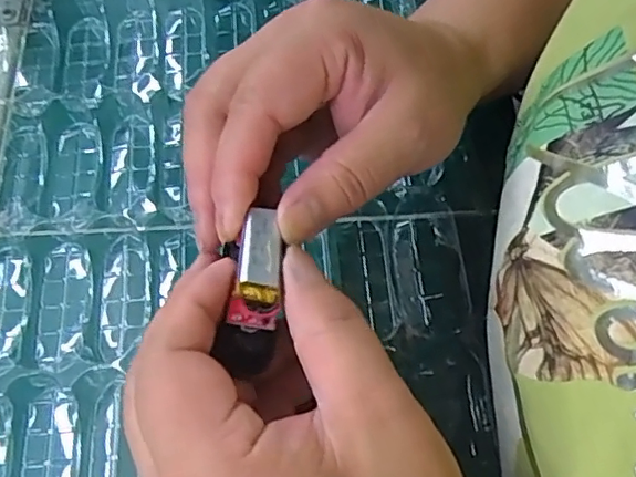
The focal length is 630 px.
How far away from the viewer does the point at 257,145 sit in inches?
8.13

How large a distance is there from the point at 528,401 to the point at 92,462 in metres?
0.200

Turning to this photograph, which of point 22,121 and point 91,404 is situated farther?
point 22,121

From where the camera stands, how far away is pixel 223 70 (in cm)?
22.0

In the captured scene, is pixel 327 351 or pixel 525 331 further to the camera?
pixel 525 331

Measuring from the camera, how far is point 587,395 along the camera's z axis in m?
0.206

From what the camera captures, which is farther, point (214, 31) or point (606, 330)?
point (214, 31)

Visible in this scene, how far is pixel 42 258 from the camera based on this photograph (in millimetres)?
336

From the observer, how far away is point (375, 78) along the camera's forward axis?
215mm

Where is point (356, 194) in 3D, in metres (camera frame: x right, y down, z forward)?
(0.013, -0.016, 0.217)

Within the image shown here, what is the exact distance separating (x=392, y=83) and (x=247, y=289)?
87 mm

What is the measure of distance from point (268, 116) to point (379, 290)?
0.146 meters

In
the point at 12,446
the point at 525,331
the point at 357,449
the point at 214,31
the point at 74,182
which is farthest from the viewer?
the point at 214,31

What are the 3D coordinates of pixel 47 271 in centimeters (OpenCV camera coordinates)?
(-14.5, 1.7, 33.3)

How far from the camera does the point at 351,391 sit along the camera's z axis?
0.178 metres

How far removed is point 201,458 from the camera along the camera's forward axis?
0.514 feet

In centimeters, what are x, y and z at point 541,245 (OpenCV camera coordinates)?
(7.9, 0.2, 22.4)

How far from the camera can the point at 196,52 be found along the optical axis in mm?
380

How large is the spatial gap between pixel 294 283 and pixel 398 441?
5.7 cm

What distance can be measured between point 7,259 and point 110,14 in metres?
0.165

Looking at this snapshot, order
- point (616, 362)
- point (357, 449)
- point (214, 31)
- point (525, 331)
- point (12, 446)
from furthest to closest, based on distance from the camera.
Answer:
point (214, 31) → point (12, 446) → point (525, 331) → point (616, 362) → point (357, 449)

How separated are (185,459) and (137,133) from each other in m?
0.244

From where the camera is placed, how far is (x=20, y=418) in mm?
305
